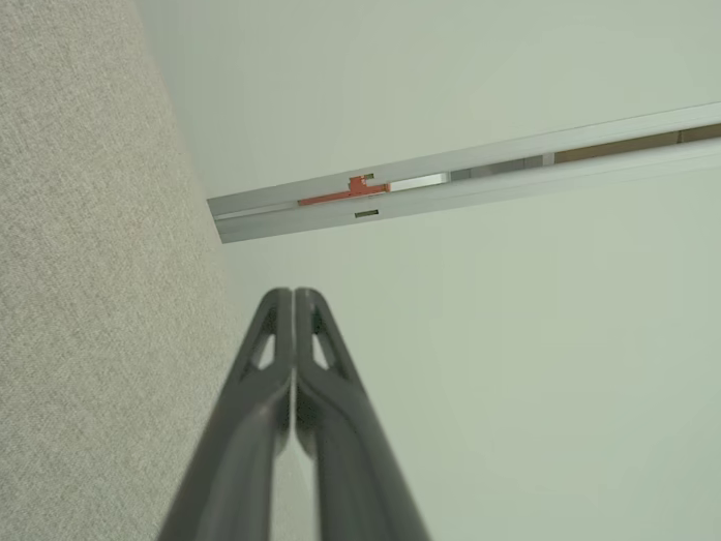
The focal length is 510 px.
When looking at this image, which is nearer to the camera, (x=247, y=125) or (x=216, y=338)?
(x=216, y=338)

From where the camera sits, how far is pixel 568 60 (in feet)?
2.174

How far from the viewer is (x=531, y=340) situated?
89.0 cm

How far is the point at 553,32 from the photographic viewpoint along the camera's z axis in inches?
25.40

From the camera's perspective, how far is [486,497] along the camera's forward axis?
1114mm

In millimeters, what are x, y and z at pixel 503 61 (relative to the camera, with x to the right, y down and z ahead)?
(174, -259, 661)

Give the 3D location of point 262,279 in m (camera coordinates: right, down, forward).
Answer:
(-0.160, 0.014, 0.810)

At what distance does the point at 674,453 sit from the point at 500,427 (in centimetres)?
32.9

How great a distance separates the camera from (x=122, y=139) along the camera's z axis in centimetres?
28.1

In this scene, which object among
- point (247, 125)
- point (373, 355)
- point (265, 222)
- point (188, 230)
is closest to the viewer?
point (188, 230)

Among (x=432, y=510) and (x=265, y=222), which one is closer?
(x=265, y=222)

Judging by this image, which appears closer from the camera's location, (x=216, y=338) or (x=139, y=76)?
(x=139, y=76)

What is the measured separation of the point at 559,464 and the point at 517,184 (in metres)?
0.612

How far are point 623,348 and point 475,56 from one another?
1.782ft

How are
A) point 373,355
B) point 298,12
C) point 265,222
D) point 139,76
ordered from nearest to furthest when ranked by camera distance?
point 139,76, point 298,12, point 265,222, point 373,355

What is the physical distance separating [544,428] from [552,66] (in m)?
0.649

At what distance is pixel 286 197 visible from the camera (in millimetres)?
748

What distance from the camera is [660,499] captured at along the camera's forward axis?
1.096 m

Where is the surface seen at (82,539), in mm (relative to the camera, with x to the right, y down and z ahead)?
(-118, 116, 196)

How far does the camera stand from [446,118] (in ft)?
2.285

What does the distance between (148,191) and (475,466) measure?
3.116ft

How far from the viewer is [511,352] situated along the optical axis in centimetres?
90.2

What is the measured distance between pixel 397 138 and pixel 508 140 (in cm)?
14.6
